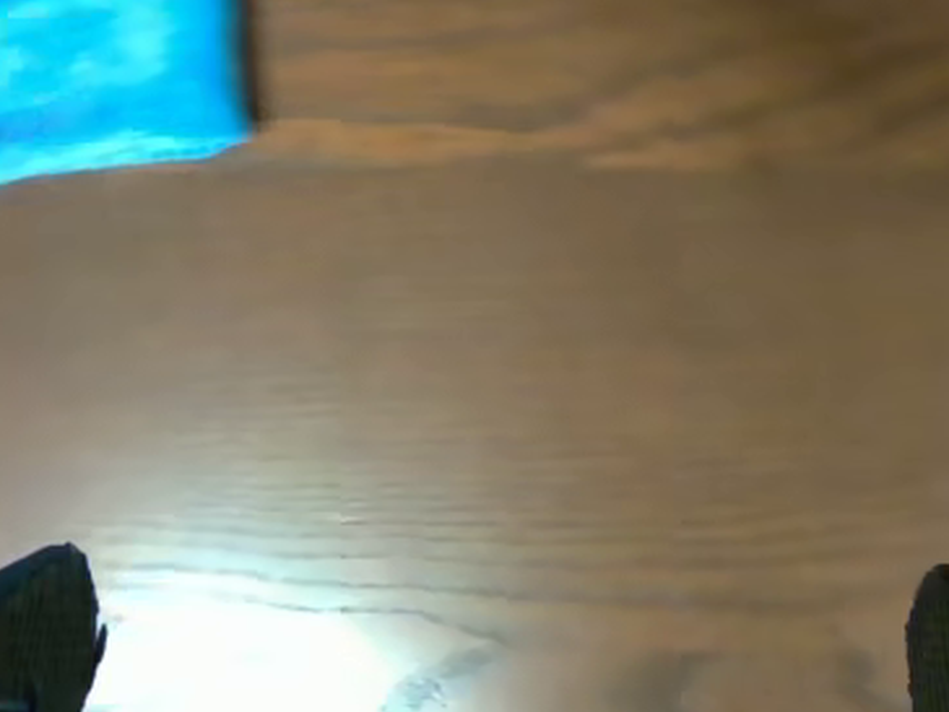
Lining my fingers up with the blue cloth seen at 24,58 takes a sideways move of 0.179 metres left.
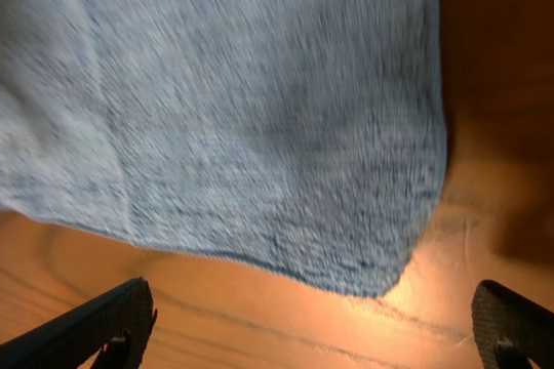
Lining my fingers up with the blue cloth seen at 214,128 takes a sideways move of 0.039 metres left.
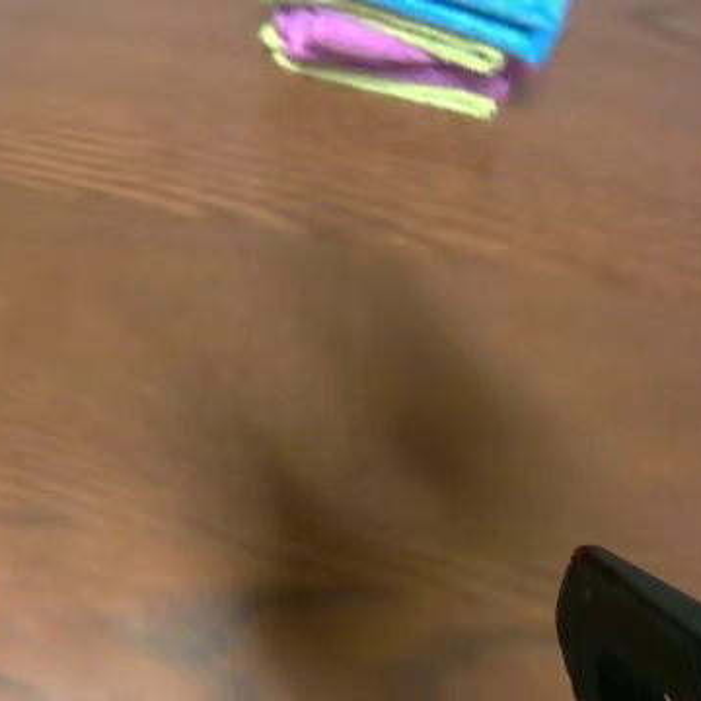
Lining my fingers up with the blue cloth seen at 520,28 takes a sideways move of 0.150 metres right.
